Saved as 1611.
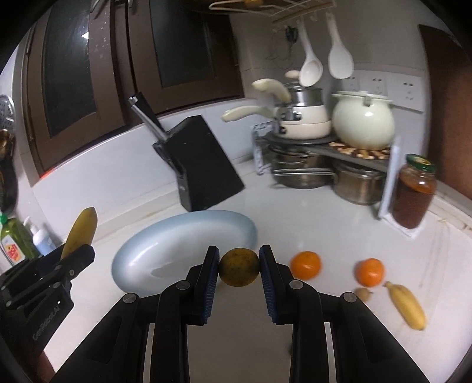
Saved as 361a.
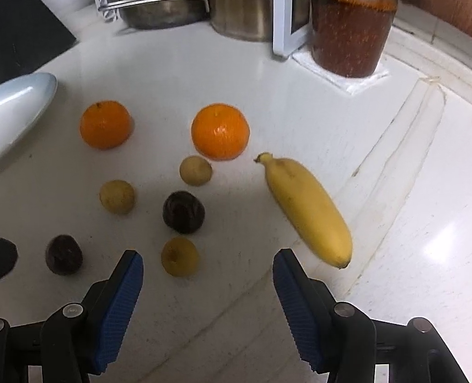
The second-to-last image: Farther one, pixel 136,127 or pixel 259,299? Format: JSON {"estimate": "pixel 136,127"}
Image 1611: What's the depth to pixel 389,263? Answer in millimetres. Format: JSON {"estimate_mm": 221}
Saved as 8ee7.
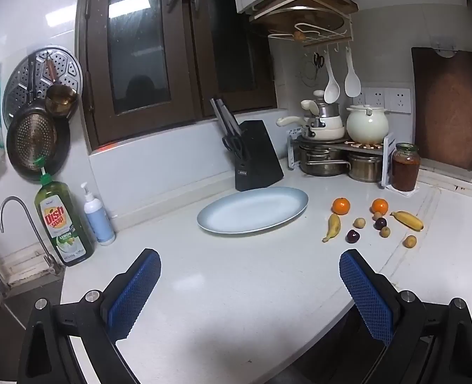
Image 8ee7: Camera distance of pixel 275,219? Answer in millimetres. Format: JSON {"estimate_mm": 540}
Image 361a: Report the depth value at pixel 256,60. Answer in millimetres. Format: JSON {"estimate_mm": 325}
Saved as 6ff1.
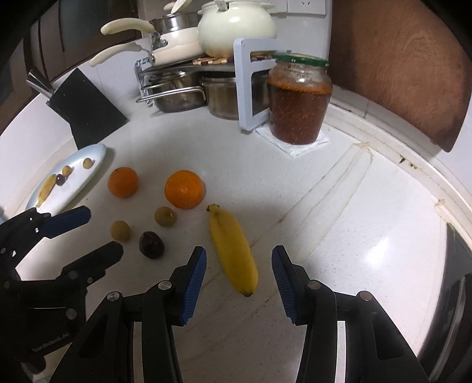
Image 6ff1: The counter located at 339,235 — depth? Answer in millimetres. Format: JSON {"estimate_mm": 175}
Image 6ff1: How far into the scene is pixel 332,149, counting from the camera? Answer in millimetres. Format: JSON {"estimate_mm": 272}
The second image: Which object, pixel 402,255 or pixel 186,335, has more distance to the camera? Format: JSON {"estimate": "pixel 402,255"}
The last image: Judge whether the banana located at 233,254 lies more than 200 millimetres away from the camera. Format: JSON {"estimate": false}
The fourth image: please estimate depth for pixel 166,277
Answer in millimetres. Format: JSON {"estimate_mm": 158}
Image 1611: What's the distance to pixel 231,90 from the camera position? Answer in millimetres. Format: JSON {"estimate_mm": 538}
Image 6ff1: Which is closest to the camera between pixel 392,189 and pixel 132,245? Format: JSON {"estimate": "pixel 132,245"}
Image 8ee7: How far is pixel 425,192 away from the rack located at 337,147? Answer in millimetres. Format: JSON {"estimate_mm": 352}
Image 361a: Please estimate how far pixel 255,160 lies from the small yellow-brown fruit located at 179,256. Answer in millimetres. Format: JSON {"estimate_mm": 104}
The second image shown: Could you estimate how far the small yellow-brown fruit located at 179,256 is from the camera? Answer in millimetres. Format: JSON {"estimate_mm": 159}
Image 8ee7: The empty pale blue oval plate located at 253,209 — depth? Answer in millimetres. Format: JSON {"estimate_mm": 609}
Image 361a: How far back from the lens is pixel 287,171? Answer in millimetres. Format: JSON {"estimate_mm": 191}
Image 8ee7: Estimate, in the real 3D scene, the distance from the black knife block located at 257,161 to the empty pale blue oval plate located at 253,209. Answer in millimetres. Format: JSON {"estimate_mm": 170}
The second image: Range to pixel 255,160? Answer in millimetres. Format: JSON {"estimate_mm": 226}
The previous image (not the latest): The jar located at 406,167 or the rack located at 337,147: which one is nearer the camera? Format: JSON {"estimate": "jar"}
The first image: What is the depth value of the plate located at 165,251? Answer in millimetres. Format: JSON {"estimate_mm": 348}
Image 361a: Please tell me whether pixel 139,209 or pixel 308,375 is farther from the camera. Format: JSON {"estimate": "pixel 139,209"}
